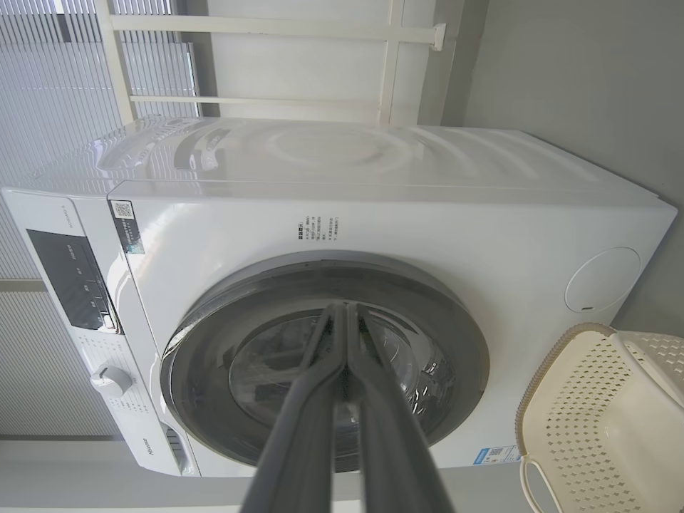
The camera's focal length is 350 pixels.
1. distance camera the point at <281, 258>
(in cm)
~39.8 centimetres
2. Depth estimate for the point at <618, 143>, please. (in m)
~0.515 metres
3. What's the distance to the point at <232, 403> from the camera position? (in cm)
~53.5 centimetres
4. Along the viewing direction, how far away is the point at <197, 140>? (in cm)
~53.3 centimetres
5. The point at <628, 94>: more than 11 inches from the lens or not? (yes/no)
yes
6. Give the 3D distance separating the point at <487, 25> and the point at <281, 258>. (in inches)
~34.4 inches
